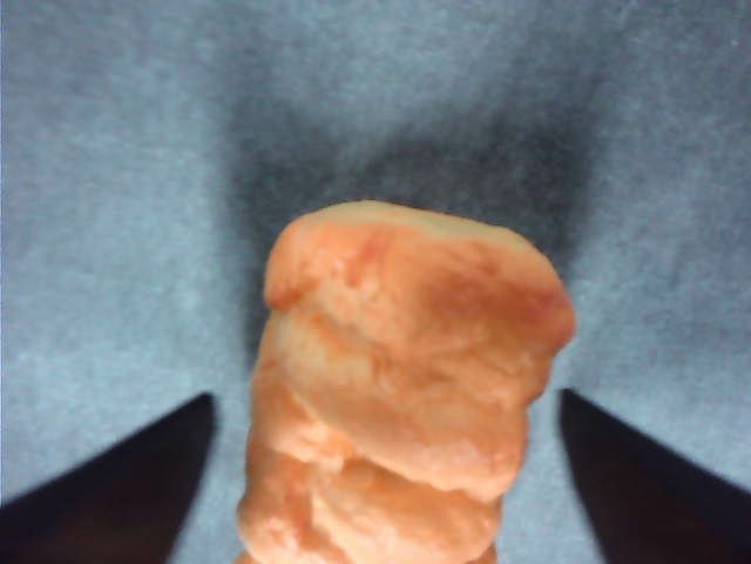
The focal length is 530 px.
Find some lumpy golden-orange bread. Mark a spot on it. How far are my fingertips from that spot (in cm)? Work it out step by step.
Where the fingertips would meet: pixel (389, 407), depth ≈ 12.3 cm
Lumpy golden-orange bread: pixel (418, 326), depth ≈ 8.4 cm
Ahead = object depth - fingertip depth = 8.4 - 12.3 = -3.9 cm
Right of the fingertips ≈ 0.4 cm
Down from the fingertips ≈ -2.2 cm
Straight-line distance = √(ahead² + right² + down²) = √((-3.9)² + 0.4² + (-2.2)²) = 4.5 cm
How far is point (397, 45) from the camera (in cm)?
11.2
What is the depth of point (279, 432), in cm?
9.7
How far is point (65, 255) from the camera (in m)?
0.13
